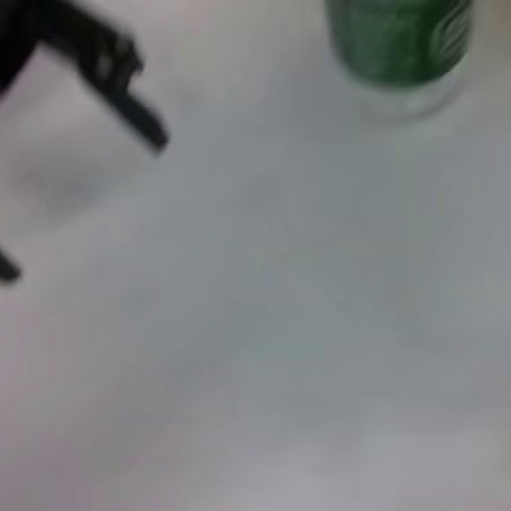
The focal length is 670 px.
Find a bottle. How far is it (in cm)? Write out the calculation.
Location: (403, 49)
Opposite edges: (339, 59), (463, 59)
Apparent span = 463 - 339 = 124 px
Real span: about 5.0 cm
Depth = focal length * real span / apparent span = 670 * 5.0 / 124 = 27.0 cm
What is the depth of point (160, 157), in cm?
31.3
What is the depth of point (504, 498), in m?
0.249
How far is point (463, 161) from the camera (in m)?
0.296
